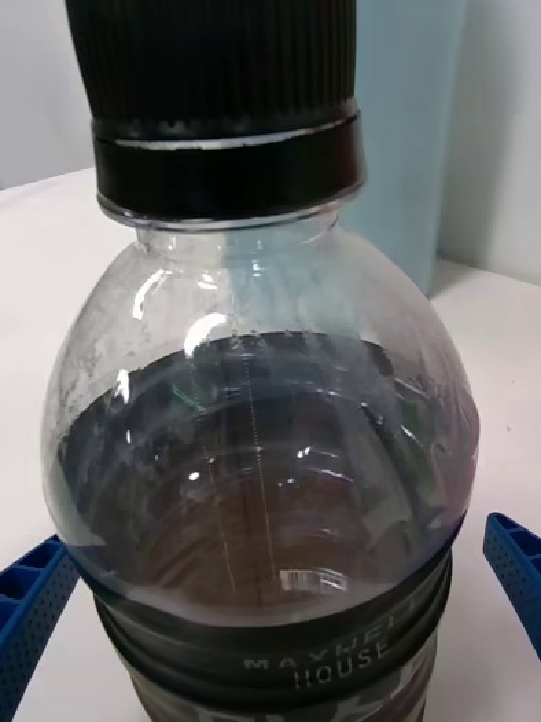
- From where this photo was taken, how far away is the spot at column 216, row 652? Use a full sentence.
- The spot at column 216, row 652 lies at roughly 3.1 inches from the camera.
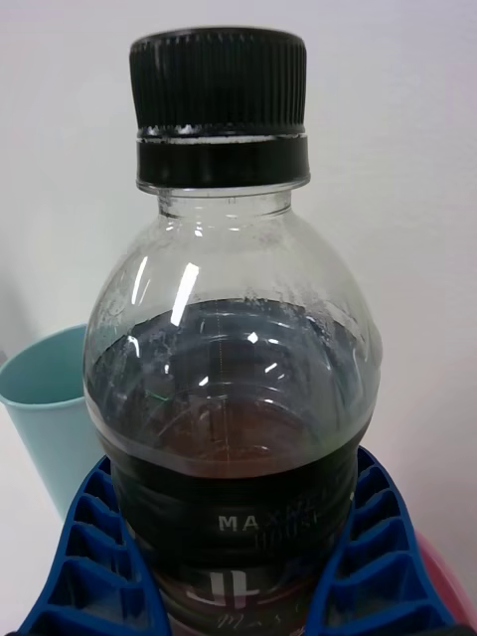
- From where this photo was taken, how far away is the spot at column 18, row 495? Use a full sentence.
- The spot at column 18, row 495 lies at roughly 20.8 inches from the camera.
